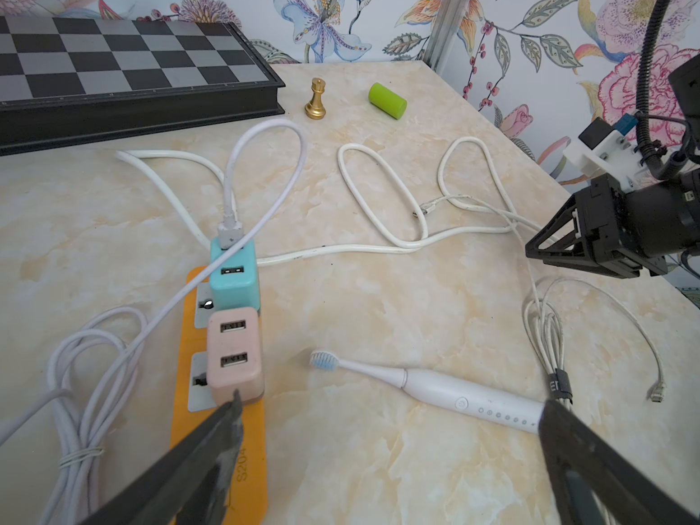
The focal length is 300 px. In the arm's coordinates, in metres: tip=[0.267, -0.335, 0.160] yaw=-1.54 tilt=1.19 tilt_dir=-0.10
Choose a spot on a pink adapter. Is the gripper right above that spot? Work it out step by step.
Pink adapter: pixel (234, 354)
Spot straight below the gripper: (327, 474)
Gap right in the image ≈ -0.065 m
Gap up in the image ≈ 0.041 m
Image right, in the arm's axes = (cos(yaw), sin(yaw)) = (cos(-1.54), sin(-1.54)) = (0.031, -1.000)
Image up, in the arm's axes = (-sin(yaw), cos(yaw)) = (1.000, 0.031)
Move = gap right · image right + gap up · image up = -0.065 · (0.031, -1.000) + 0.041 · (1.000, 0.031) = (0.039, 0.066) m
New position = tip + move = (0.267, -0.335) + (0.039, 0.066) = (0.306, -0.269) m
Length of the move = √(0.039² + 0.066²) = 0.077 m
Lined up (within 0.02 m)? 0.077 ≥ 0.02, so no
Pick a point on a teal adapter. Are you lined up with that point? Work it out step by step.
Teal adapter: pixel (234, 279)
Spot straight below the gripper: (327, 474)
Gap right in the image ≈ -0.077 m
Gap up in the image ≈ 0.081 m
Image right, in the arm's axes = (cos(yaw), sin(yaw)) = (cos(-1.54), sin(-1.54)) = (0.031, -1.000)
Image up, in the arm's axes = (-sin(yaw), cos(yaw)) = (1.000, 0.031)
Move = gap right · image right + gap up · image up = -0.077 · (0.031, -1.000) + 0.081 · (1.000, 0.031) = (0.079, 0.080) m
New position = tip + move = (0.267, -0.335) + (0.079, 0.080) = (0.346, -0.255) m
Length of the move = √(0.079² + 0.080²) = 0.112 m
Lined up (within 0.02 m)? 0.112 ≥ 0.02, so no
